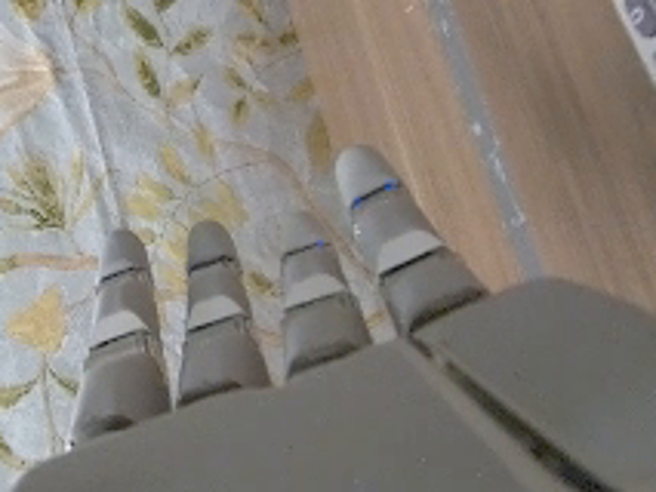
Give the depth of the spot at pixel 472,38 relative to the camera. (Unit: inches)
10.4
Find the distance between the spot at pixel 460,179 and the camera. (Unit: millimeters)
312
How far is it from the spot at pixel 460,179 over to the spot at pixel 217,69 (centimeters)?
25.7
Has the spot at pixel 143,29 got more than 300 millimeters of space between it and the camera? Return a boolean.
true
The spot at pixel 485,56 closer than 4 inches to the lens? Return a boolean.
false
